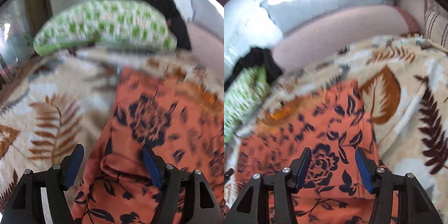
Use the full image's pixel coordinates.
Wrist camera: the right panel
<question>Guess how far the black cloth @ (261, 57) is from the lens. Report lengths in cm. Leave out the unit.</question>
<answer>39.0</answer>
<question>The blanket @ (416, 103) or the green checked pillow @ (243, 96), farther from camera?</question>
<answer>green checked pillow</answer>
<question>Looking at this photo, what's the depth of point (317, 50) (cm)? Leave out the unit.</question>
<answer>37.0</answer>
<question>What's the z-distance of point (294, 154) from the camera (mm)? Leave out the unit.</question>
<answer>176</answer>
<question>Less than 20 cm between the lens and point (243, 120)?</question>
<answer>no</answer>
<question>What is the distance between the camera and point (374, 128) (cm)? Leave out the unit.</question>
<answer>17.2</answer>
